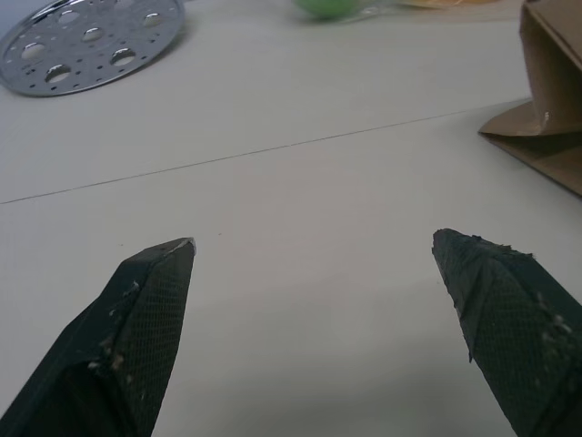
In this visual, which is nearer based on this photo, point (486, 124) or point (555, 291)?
point (555, 291)

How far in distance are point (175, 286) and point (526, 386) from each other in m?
0.075

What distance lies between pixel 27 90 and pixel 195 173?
23.5cm

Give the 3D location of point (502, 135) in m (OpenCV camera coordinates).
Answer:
(0.133, -0.053, 0.224)

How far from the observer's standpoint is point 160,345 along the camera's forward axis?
75 millimetres

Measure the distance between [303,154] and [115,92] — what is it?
20.4 cm

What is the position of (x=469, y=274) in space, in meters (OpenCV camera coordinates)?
(0.042, 0.013, 0.084)

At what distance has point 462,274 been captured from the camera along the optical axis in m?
0.088

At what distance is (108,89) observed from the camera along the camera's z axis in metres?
0.335

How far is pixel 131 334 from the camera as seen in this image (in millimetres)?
63

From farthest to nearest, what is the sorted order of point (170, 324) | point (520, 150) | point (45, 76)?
1. point (45, 76)
2. point (520, 150)
3. point (170, 324)

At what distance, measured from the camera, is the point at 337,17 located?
368 millimetres

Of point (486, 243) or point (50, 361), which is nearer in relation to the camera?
point (50, 361)

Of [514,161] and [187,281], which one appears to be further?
[514,161]

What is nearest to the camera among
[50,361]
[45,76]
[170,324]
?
[50,361]

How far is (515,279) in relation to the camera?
68 mm

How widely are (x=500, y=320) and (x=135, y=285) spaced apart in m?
0.072

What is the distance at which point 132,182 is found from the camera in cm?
25.2

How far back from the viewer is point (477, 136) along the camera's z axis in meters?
0.235

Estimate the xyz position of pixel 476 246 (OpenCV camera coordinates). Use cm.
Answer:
(4.3, 0.6, 8.3)

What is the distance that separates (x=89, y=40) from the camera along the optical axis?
0.384 meters

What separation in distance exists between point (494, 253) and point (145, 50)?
0.383m
